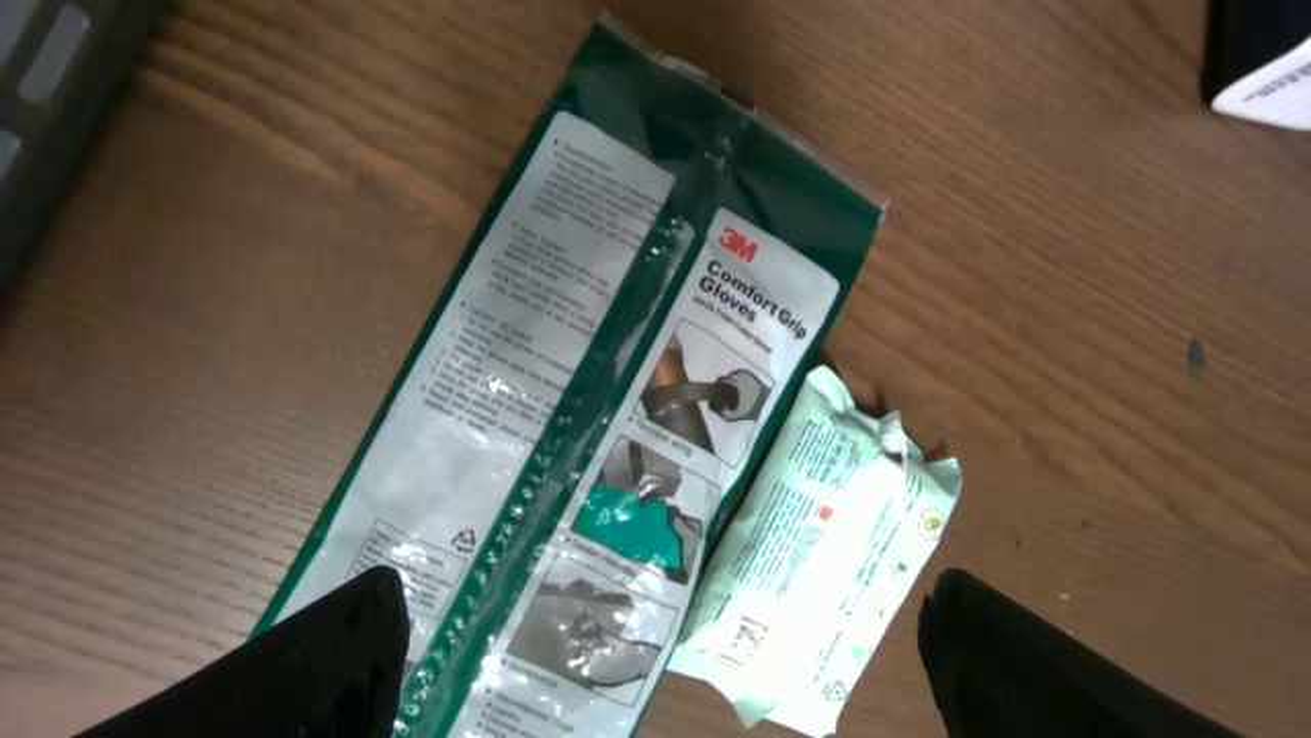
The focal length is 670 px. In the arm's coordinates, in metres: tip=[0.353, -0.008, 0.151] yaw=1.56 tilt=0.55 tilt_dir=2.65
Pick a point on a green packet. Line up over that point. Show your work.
Green packet: at (576, 427)
Going straight down, the gripper lands at: (544, 473)
Gap right in the picture ≈ 0.012 m
Gap up in the picture ≈ 0.016 m
Picture right, in the arm's axes = (cos(yaw), sin(yaw)) = (cos(1.56), sin(1.56)) = (0.011, 1.000)
Picture up, in the arm's axes = (-sin(yaw), cos(yaw)) = (-1.000, 0.011)
Move = gap right * picture right + gap up * picture up = 0.012 * (0.011, 1.000) + 0.016 * (-1.000, 0.011) = (-0.016, 0.012) m
Goal = tip + move = (0.353, -0.008) + (-0.016, 0.012) = (0.337, 0.004) m
Length of the move = sqrt((-0.016)^2 + 0.012^2) = 0.02000 m
Lined up already (within 0.02 m)? 0.02000 >= 0.02, so no
